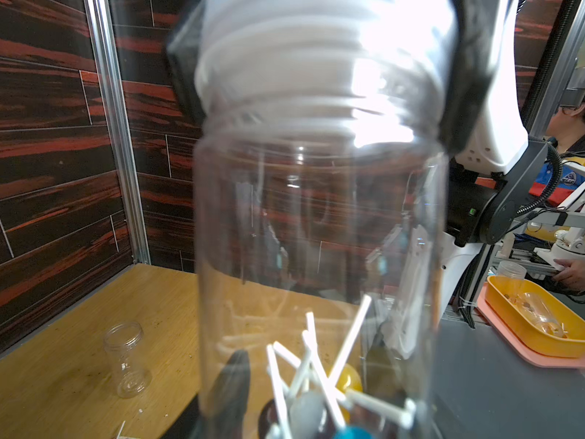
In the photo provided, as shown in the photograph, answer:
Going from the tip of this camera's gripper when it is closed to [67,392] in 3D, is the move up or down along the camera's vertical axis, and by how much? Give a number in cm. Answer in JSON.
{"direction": "down", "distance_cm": 23.1}

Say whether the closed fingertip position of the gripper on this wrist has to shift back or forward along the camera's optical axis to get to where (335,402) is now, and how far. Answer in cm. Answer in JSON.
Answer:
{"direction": "back", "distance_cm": 4.5}

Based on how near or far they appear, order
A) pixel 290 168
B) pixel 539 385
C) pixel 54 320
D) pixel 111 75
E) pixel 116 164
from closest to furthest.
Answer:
pixel 290 168
pixel 539 385
pixel 54 320
pixel 111 75
pixel 116 164

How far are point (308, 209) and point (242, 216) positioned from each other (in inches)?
0.99

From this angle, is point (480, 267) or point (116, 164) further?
point (116, 164)

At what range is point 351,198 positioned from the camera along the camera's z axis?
8.1cm

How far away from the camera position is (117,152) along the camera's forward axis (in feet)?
2.383

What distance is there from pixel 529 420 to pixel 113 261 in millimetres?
1051

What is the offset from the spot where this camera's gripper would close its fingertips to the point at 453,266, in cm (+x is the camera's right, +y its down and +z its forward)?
(20.7, 0.7, 21.5)

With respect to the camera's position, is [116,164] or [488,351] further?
[116,164]

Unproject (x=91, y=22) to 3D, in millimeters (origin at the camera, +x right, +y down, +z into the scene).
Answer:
(-473, -438, 626)

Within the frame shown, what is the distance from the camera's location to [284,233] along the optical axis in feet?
0.271

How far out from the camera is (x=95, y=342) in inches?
21.49

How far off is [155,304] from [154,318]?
0.047m

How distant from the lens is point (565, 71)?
45.5 cm

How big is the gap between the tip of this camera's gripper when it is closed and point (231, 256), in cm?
4.9

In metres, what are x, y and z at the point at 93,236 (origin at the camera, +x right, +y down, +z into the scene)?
(-0.525, 0.043, 0.694)

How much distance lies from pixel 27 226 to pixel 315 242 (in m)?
0.722

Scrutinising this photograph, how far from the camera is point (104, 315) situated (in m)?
0.609

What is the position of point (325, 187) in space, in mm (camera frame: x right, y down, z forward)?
(11, -10, 80)

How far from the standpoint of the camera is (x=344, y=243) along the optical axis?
83 mm

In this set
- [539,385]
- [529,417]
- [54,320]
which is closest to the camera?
[529,417]

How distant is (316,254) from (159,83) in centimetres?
75.2

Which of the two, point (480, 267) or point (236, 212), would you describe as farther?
point (480, 267)

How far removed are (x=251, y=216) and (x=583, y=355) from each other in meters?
0.895

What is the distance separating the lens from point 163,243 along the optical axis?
0.820m

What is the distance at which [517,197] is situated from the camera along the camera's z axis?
9.82 inches
